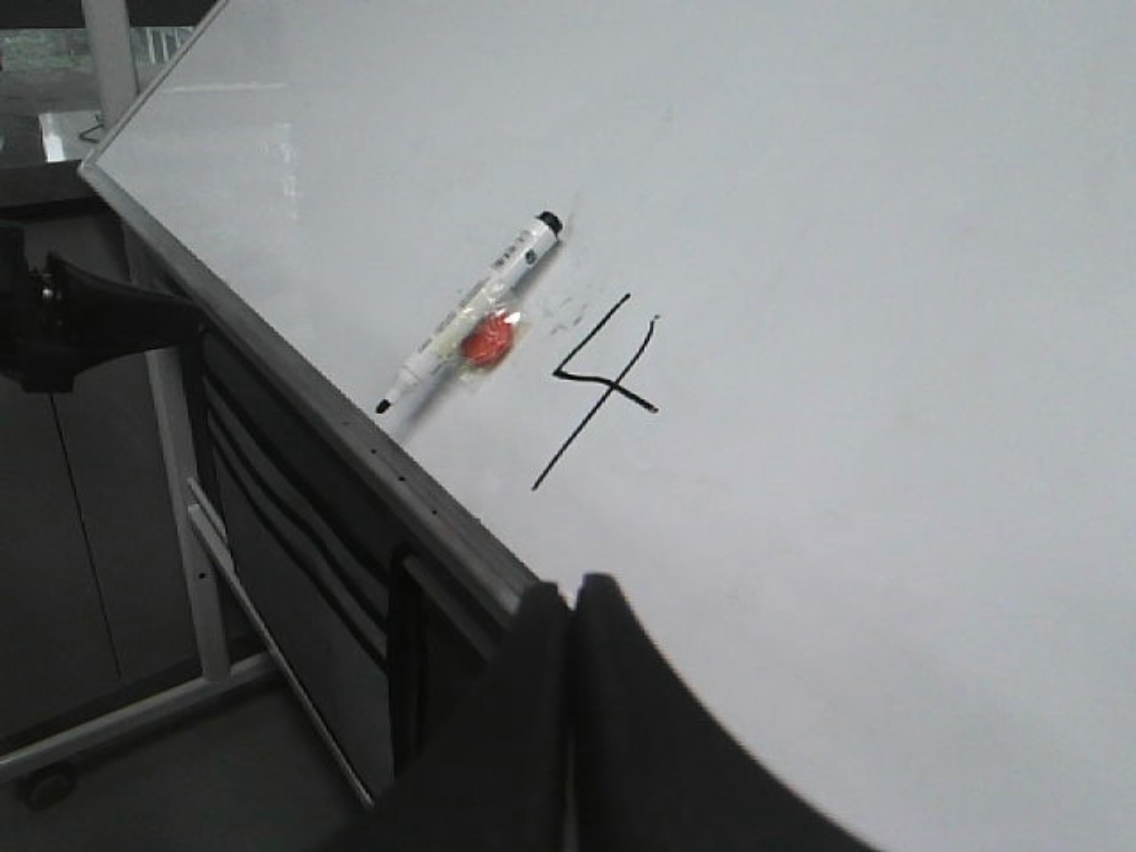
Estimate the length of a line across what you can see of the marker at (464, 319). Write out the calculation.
Real size: about 12.9 cm
Opposite edges: (381, 412), (557, 217)
Size in pixels = sqrt((557 - 381)^2 + (412 - 217)^2) = 263 px
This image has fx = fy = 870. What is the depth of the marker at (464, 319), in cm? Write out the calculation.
Distance from the camera = focal length * real size / size in pixels = 870 * 12.9 / 263 = 42.7 cm
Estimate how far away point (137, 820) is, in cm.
118.4
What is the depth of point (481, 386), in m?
0.423
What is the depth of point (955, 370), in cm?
30.3
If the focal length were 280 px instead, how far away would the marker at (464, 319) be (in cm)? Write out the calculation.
Distance from the camera = focal length * real size / size in pixels = 280 * 12.9 / 263 = 13.7 cm
